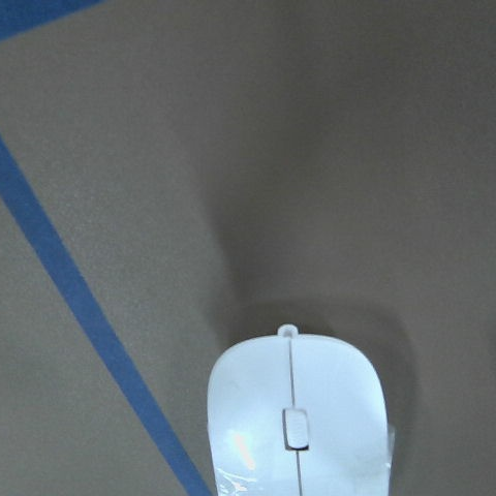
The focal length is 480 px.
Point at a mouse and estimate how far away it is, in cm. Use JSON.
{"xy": [299, 412], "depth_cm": 14.6}
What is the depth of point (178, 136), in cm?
12.6
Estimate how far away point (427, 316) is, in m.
0.15
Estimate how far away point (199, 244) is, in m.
0.14
